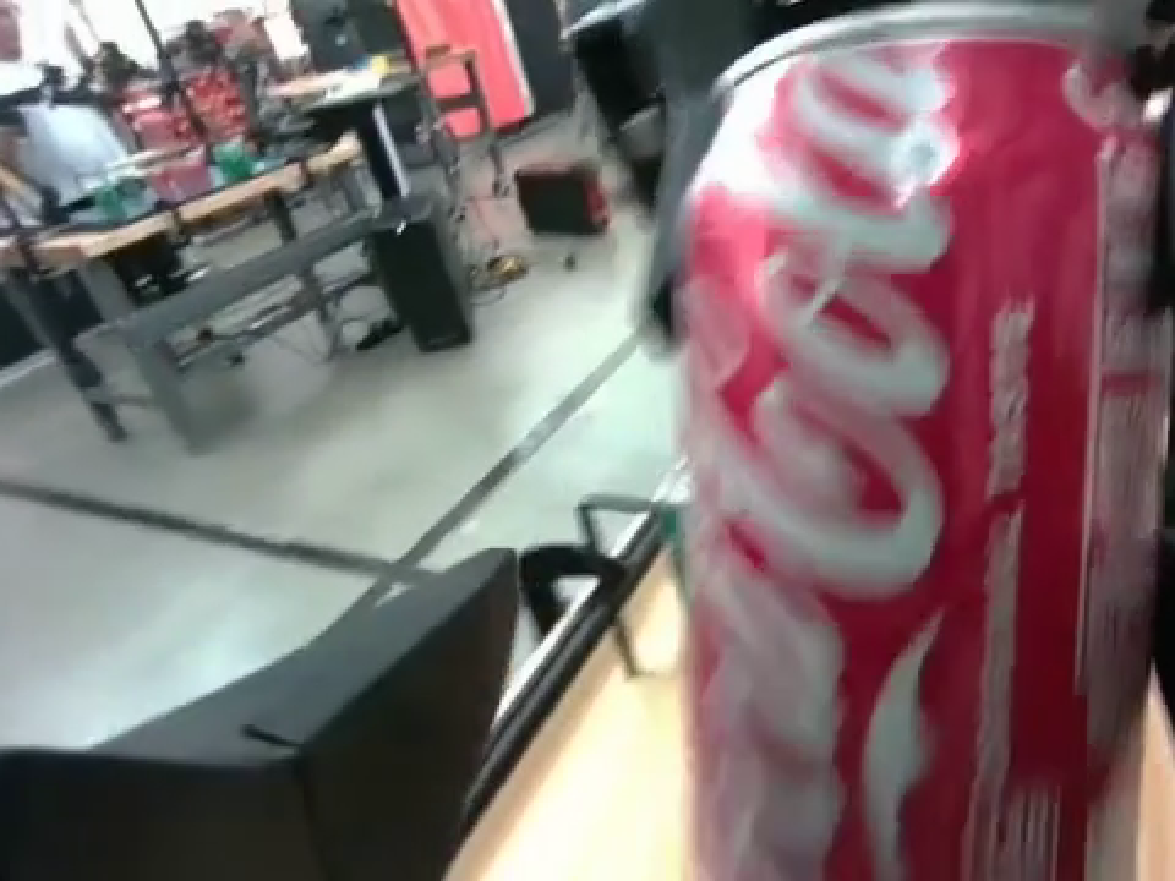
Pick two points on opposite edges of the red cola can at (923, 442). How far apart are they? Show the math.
Actual size ≈ 5.3 cm
Opposite edges: (686, 442), (1161, 442)
Apparent size = 1161 - 686 = 475 px
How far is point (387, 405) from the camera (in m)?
3.139
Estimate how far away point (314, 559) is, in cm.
231.8
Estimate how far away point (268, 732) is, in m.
0.063
